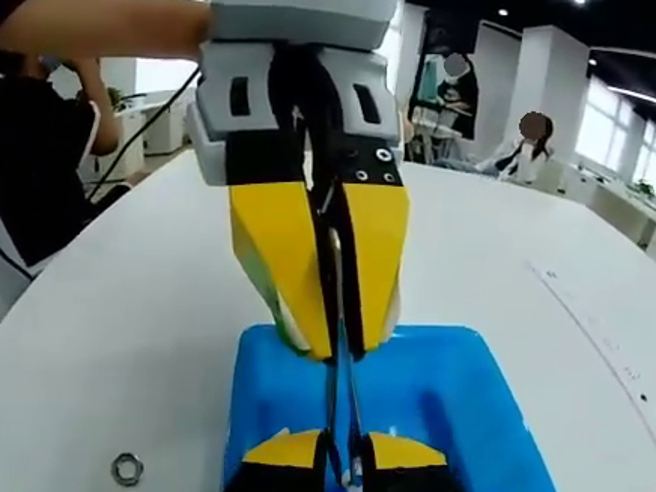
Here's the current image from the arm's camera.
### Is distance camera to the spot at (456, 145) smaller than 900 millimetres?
No.

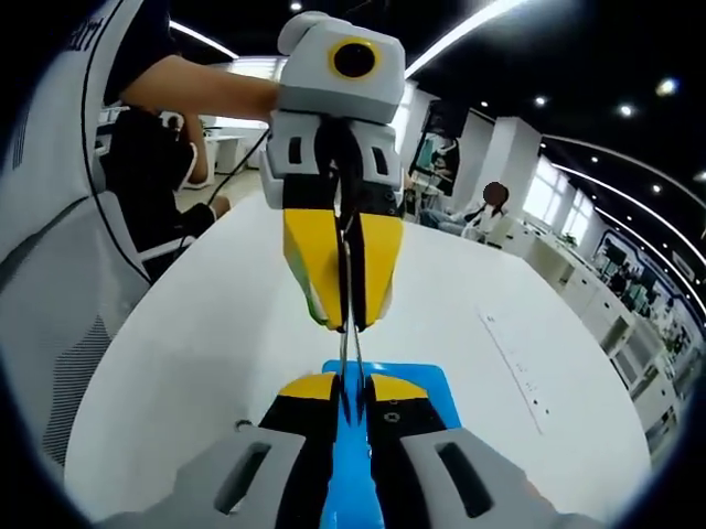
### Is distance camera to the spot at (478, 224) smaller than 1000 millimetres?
No.

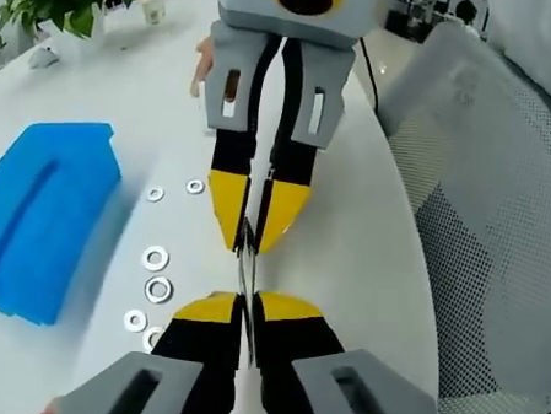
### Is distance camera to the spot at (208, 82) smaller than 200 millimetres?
Yes.

